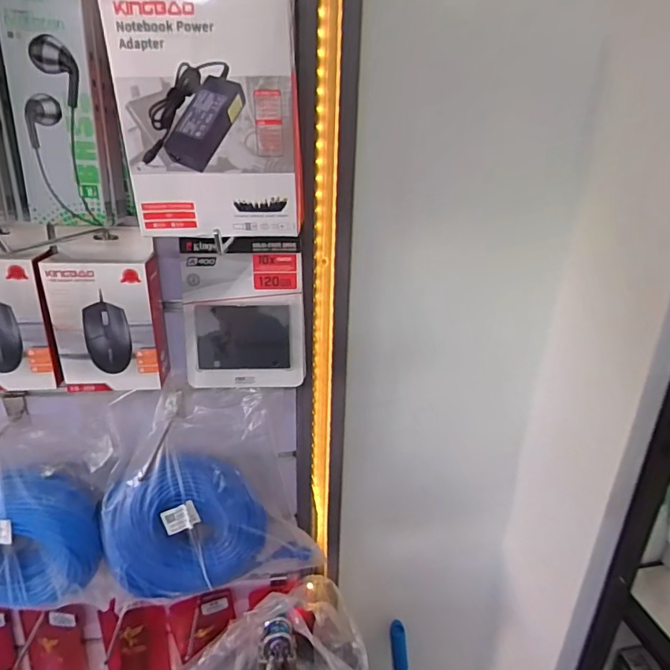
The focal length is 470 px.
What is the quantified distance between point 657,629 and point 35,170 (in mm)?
730

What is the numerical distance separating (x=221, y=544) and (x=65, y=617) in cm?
26.8

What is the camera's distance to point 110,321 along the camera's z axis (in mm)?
465

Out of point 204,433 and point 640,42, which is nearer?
point 640,42

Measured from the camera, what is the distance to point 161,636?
683 mm

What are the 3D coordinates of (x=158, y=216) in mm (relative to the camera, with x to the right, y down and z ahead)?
(-151, -102, 400)

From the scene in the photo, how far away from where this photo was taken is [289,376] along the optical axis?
0.518 m

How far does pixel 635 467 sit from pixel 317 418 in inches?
14.29

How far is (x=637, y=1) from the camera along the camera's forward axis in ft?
1.415

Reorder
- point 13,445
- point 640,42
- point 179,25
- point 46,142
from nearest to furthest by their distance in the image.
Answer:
point 179,25, point 46,142, point 640,42, point 13,445

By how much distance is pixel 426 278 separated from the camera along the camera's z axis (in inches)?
21.86

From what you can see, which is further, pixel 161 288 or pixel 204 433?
pixel 204 433

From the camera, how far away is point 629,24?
1.446ft

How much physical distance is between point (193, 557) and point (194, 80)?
0.504 metres

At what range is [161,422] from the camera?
21.44 inches

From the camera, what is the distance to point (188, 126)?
0.365m

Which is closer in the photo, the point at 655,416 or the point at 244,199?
the point at 244,199

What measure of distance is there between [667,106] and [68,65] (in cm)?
46.8

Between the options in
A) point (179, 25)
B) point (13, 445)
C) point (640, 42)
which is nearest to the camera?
point (179, 25)

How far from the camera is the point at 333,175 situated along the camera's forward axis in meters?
0.492

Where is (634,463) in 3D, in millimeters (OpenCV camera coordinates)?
(319, 137, 497)

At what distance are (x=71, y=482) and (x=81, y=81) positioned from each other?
0.432 metres

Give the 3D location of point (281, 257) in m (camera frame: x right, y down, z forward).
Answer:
(-0.056, -0.082, 0.494)
